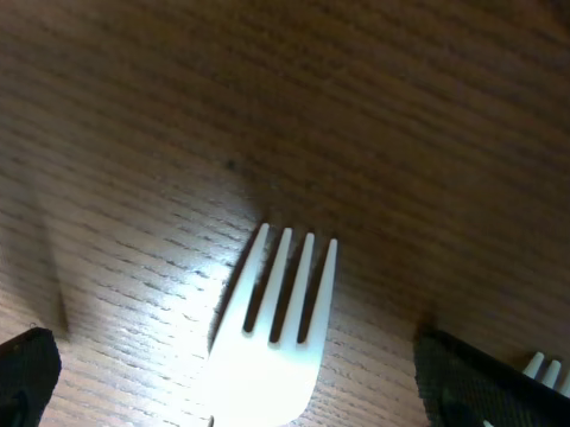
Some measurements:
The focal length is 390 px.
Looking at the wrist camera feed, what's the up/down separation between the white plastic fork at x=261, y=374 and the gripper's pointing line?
down: 8 mm
